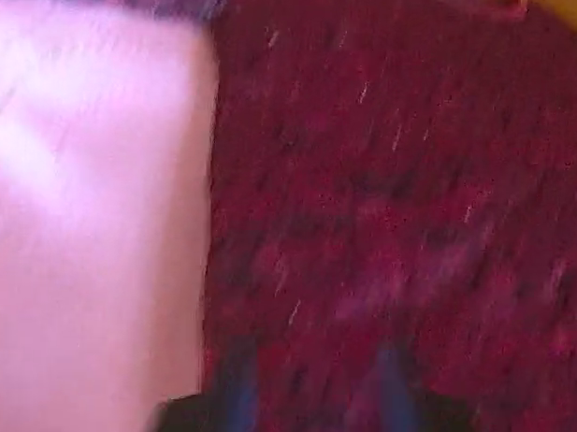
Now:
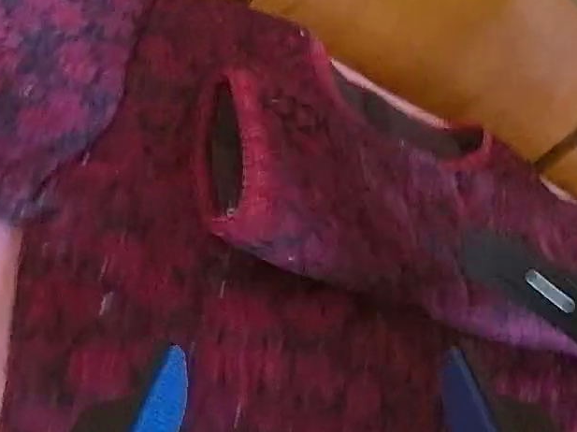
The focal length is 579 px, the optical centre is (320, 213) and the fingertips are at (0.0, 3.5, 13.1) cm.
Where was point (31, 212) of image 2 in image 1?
[215, 14]
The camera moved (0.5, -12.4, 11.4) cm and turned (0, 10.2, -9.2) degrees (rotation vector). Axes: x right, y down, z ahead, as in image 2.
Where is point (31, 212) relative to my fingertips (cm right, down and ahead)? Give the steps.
Match in image 1: (215, 14)
Lens distortion: too large to triangulate
Depth by eye ≈ 18.1 cm
Right of the camera ≈ -9.9 cm
Down from the camera ≈ 0.0 cm
From the fingertips = (right, down, depth) - fingertips = (-9.9, 0.0, 18.1) - (0.0, 3.5, 13.1) = (-9.9, -3.5, 5.0) cm
Between the fingers? no
